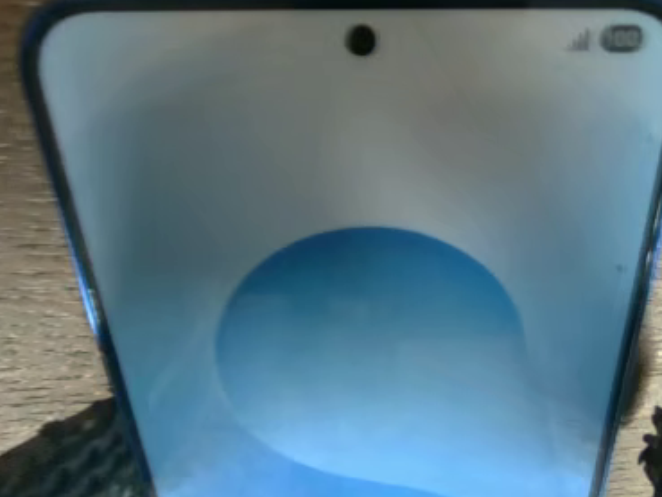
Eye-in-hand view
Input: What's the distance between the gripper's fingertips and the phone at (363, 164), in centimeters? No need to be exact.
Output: About 5 cm from the phone at (363, 164).
